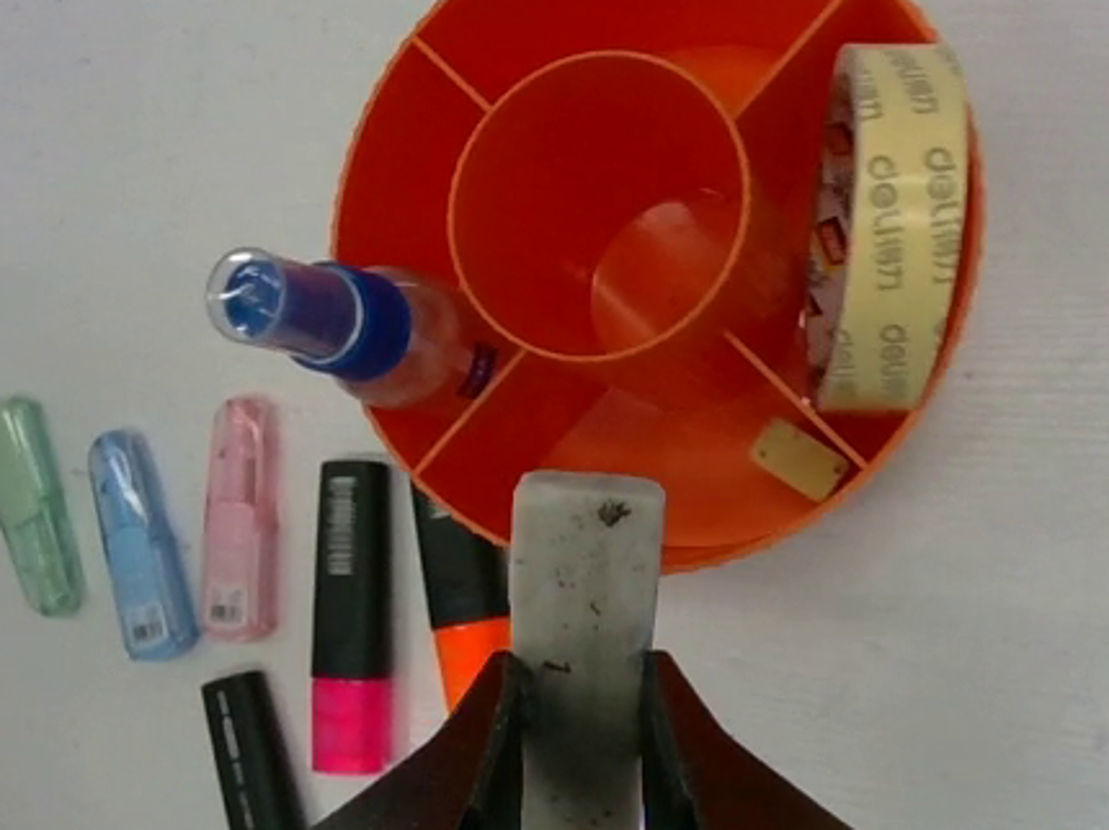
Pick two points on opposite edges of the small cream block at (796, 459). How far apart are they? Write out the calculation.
Physical span ~ 2.2 cm
Opposite edges: (758, 435), (836, 485)
Apparent span = sqrt((836 - 758)**2 + (485 - 435)**2) = 93 px
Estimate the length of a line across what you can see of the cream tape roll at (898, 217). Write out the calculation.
Physical span ~ 6.7 cm
Opposite edges: (866, 413), (912, 44)
Apparent span = sqrt((912 - 866)**2 + (413 - 44)**2) = 372 px
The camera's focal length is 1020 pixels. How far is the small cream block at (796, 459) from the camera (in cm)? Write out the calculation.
Depth = focal length * physical span / apparent span = 1020 * 2.2 / 93 = 24.1 cm
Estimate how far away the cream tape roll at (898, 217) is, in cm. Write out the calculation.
Depth = focal length * physical span / apparent span = 1020 * 6.7 / 372 = 18.4 cm
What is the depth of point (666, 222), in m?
0.28
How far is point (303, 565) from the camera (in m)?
0.36
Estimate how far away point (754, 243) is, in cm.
19.7
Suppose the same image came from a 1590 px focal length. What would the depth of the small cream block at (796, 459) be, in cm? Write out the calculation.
Depth = focal length * physical span / apparent span = 1590 * 2.2 / 93 = 37.6 cm
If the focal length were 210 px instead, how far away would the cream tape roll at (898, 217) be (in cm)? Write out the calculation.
Depth = focal length * physical span / apparent span = 210 * 6.7 / 372 = 3.8 cm
